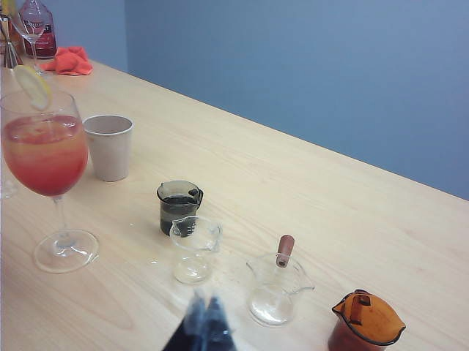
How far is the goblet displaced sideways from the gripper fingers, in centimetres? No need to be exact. 18 centimetres left
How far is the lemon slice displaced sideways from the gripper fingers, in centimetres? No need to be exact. 20 centimetres left
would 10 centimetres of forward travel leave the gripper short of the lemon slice yes
